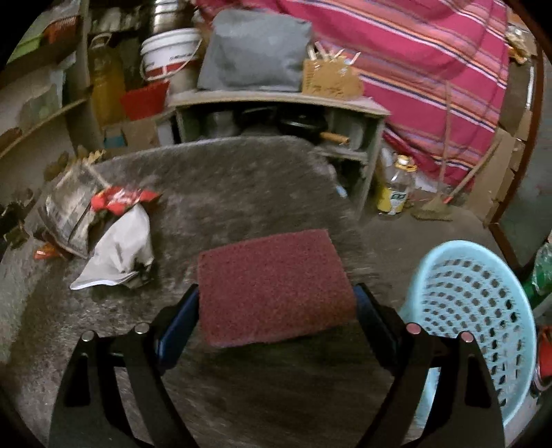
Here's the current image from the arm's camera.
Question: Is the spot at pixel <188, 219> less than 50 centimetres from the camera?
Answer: yep

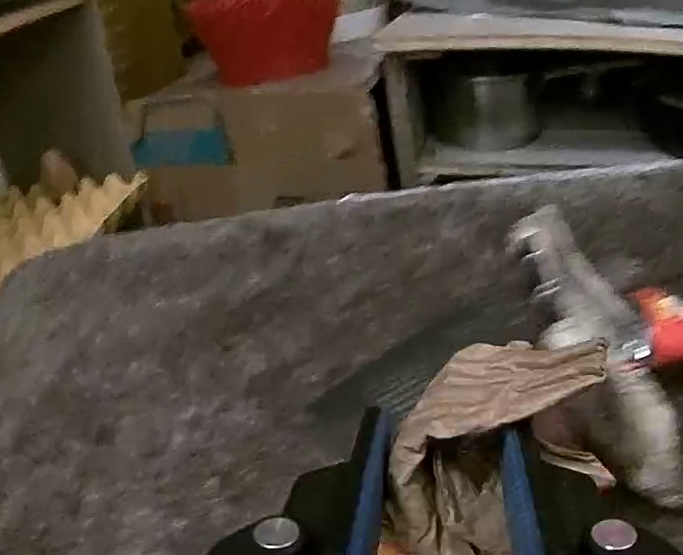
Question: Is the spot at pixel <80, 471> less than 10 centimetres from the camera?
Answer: nope

